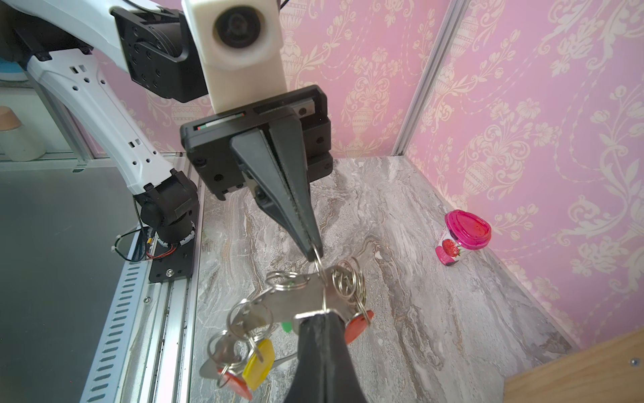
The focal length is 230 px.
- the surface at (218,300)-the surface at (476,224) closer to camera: The surface at (218,300).
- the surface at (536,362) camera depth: 42.7 centimetres.
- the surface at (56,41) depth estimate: 28.9 centimetres.
